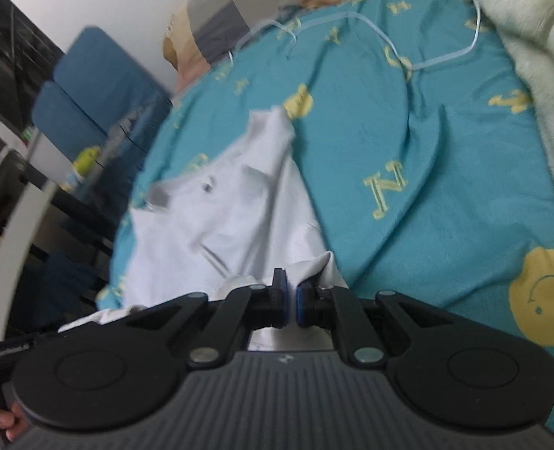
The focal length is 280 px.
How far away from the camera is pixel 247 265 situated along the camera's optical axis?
209 millimetres

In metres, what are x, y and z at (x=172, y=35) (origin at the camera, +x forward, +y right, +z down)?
(0.818, -0.398, -0.696)

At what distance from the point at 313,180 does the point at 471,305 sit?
184mm

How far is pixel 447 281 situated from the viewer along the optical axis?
0.154m

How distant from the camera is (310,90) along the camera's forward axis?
36.1 cm

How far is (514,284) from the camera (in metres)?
0.135

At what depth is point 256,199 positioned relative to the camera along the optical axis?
0.826 ft

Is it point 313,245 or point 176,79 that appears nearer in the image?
point 313,245

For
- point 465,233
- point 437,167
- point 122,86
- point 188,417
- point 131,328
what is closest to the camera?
point 188,417

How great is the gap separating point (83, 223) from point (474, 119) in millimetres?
997

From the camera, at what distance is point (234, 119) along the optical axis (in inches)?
17.76

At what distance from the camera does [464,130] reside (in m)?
0.207

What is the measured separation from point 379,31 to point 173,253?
0.446 meters

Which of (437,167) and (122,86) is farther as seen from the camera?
(122,86)

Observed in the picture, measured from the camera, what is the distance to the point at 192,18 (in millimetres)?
716

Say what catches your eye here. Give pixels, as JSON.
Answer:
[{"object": "thin white cord", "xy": [350, 14]}]

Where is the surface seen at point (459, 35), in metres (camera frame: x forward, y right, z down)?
(0.250, 0.243, -0.250)

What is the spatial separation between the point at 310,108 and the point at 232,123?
0.536 ft
